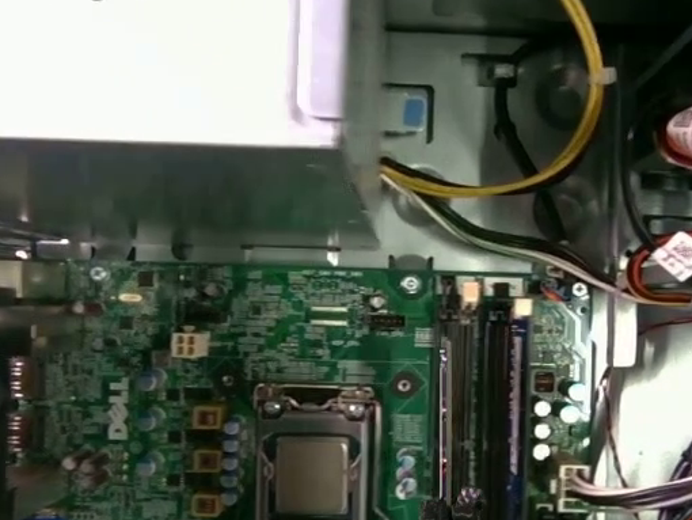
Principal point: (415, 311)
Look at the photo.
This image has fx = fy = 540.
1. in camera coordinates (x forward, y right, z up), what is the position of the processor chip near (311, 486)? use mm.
(223, -43, -73)
